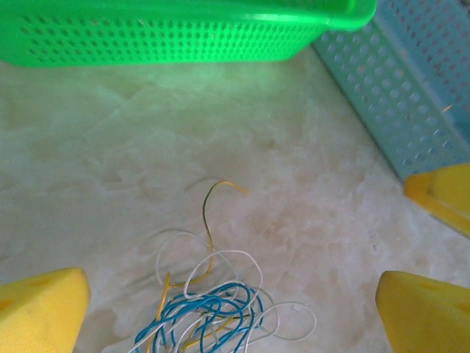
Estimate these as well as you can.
Q: Taking x to grow rightward, would the offset dx = x_centre - x_object for the light blue perforated plastic basket seen at x=402, y=69 be negative or positive?
A: Negative
Q: On which side should I place a label so it sits over the light blue perforated plastic basket seen at x=402, y=69, left or right?
A: Right
